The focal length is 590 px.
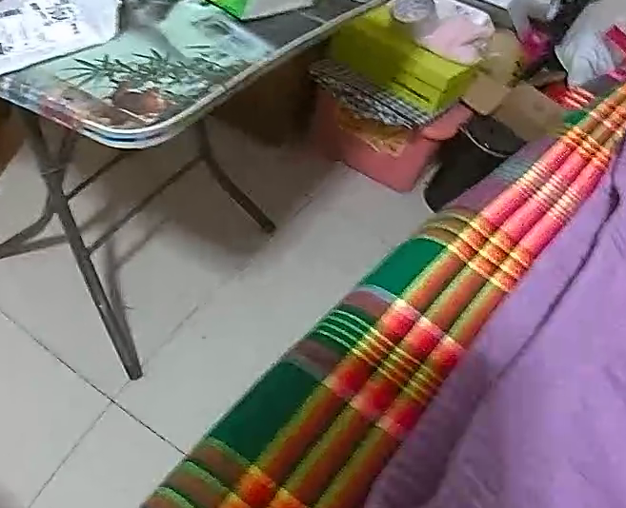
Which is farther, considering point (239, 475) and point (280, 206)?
point (280, 206)

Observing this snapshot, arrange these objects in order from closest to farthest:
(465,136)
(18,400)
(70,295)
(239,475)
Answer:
(239,475) → (18,400) → (70,295) → (465,136)

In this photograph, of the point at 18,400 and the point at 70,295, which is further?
the point at 70,295

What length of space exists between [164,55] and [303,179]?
79.7cm

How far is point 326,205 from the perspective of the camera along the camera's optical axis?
1252 millimetres

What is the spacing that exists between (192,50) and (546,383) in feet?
1.49

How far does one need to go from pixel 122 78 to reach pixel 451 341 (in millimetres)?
394

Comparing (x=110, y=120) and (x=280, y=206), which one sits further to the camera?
(x=280, y=206)

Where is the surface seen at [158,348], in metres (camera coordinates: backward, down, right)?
(-0.965, 0.146, -0.264)

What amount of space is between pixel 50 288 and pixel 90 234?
0.423ft

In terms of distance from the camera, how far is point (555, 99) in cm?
119.9

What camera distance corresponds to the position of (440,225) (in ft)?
0.78

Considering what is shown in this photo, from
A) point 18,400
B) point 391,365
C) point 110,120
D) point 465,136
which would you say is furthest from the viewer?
point 465,136

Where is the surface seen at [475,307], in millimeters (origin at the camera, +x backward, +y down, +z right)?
(-209, 19, 60)

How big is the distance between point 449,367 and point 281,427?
62mm

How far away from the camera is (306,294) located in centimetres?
109.3

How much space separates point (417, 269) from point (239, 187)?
1049 mm

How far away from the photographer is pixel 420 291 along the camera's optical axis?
209mm

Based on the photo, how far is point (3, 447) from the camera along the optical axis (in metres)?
0.81

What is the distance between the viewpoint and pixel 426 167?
1299 millimetres

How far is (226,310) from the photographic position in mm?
1037

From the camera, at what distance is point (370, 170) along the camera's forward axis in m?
1.32

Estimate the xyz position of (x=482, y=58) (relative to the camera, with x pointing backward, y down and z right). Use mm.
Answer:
(-1177, -438, 329)
